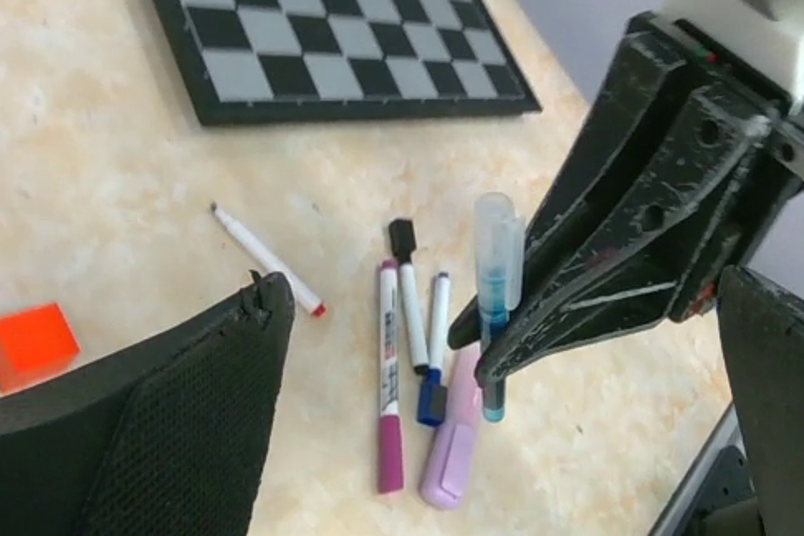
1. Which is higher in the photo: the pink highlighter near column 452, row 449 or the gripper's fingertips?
the gripper's fingertips
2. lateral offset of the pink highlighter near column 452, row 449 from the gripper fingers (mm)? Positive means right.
-33
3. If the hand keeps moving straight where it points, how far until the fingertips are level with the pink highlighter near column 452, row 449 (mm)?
68
